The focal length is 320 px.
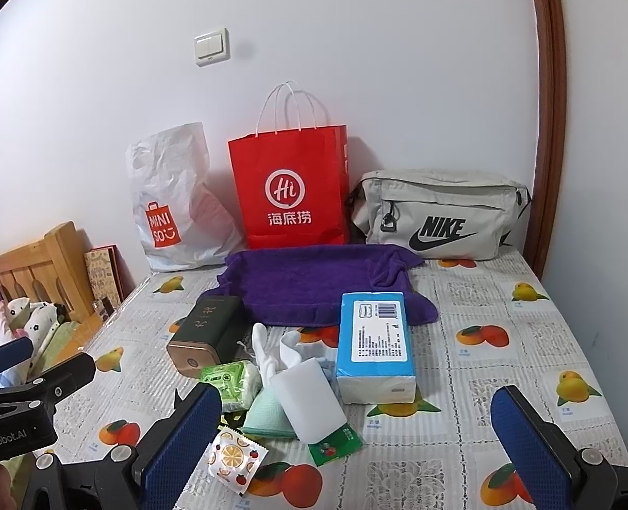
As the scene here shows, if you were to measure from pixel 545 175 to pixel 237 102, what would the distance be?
0.765 meters

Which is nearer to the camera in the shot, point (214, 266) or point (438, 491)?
point (438, 491)

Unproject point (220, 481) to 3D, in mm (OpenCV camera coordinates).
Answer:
(-111, 237, 268)

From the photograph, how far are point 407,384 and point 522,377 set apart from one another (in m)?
0.173

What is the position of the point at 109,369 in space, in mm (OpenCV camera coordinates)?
(-363, 181, 441)

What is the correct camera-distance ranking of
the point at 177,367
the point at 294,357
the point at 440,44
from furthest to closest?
the point at 440,44 → the point at 177,367 → the point at 294,357

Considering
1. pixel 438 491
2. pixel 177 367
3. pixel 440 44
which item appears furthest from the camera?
pixel 440 44

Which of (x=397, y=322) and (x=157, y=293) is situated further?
(x=157, y=293)

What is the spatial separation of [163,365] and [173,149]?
410 mm

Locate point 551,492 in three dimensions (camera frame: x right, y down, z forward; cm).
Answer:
(5.9, 5.9, 4.6)

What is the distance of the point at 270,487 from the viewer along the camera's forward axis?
0.260m

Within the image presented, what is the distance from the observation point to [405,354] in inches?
13.35

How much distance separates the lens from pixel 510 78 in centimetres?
56.2

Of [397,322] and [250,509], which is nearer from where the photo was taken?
[250,509]

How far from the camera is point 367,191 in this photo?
2.101 ft

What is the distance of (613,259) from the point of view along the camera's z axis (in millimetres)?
398

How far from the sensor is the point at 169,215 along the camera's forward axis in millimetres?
623

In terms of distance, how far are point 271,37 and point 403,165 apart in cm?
44.9

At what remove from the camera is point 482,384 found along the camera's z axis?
1.108ft

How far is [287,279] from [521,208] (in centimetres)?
58.3

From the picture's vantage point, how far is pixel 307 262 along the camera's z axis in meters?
0.661

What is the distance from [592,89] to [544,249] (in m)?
0.443

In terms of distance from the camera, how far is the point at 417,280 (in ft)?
1.879
